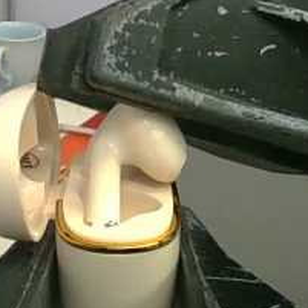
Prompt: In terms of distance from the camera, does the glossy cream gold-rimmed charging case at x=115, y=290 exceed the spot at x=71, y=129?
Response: No.

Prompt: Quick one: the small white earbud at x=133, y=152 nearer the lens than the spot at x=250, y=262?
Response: Yes.

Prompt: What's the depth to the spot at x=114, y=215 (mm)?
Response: 103 mm.

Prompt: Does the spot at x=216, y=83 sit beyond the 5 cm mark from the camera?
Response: Yes.

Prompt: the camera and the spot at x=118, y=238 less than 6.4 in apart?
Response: Yes.

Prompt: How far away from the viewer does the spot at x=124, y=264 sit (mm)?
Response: 99 mm.

